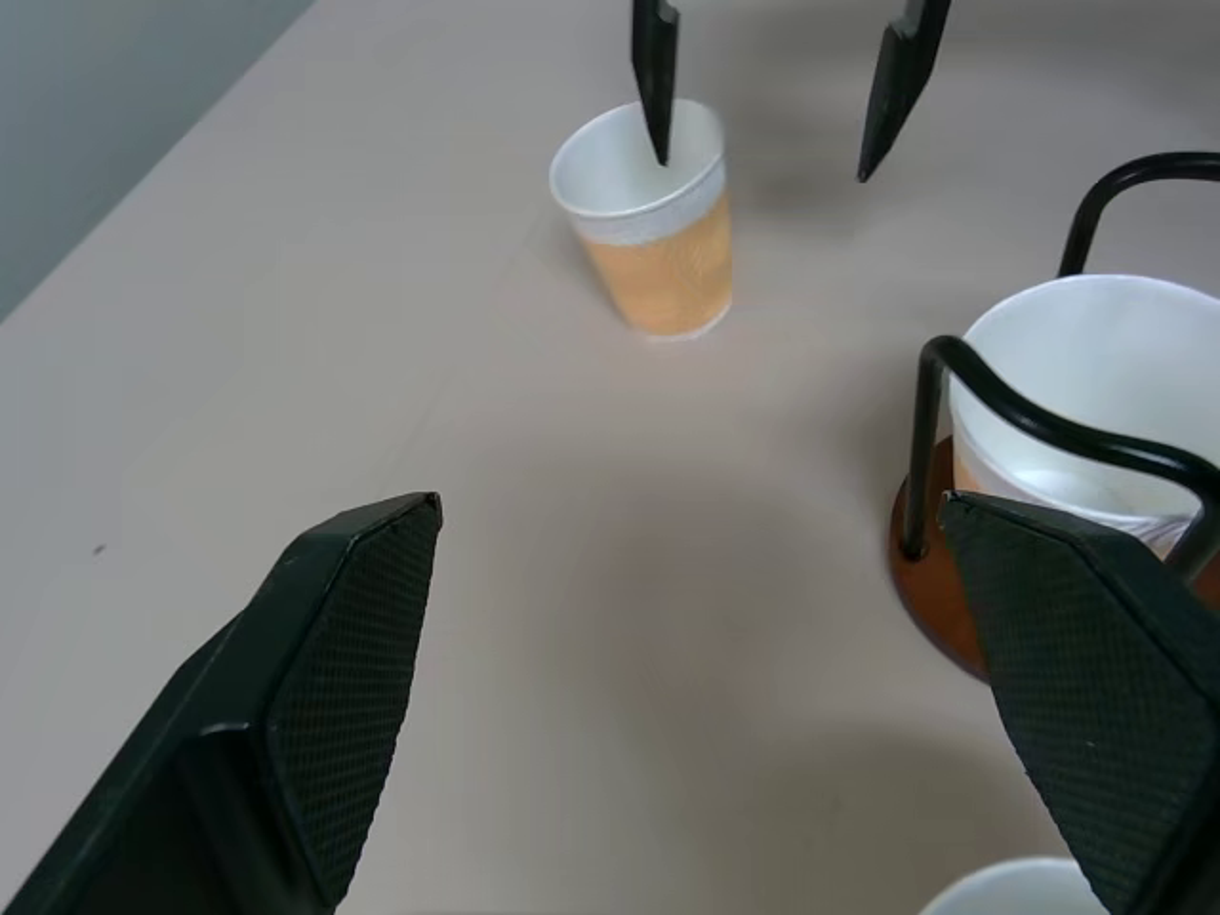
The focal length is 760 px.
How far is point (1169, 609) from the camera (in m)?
0.07
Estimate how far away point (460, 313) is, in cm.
40.5
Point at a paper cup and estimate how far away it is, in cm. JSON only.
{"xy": [650, 220], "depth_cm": 28.6}
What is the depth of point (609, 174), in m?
0.32
